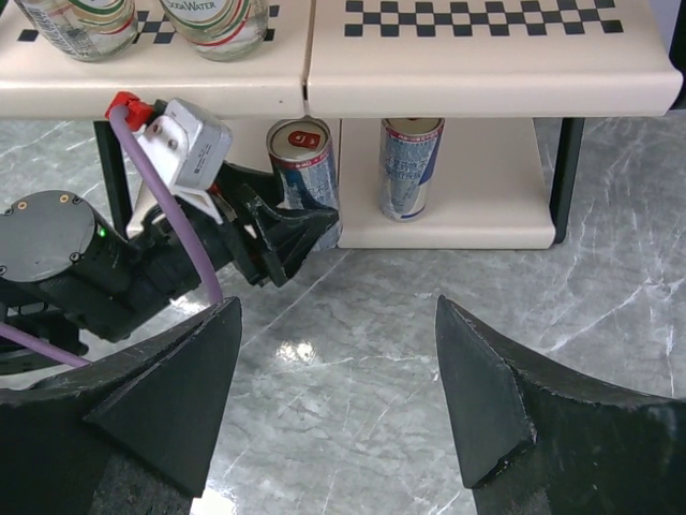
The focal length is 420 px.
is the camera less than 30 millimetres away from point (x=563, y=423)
no
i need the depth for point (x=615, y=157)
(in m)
0.503 metres
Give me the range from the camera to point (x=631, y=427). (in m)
0.046 metres
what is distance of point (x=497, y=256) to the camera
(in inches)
18.0 inches
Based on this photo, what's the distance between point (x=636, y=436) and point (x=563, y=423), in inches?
0.4 inches
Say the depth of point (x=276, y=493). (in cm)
37.4 centimetres
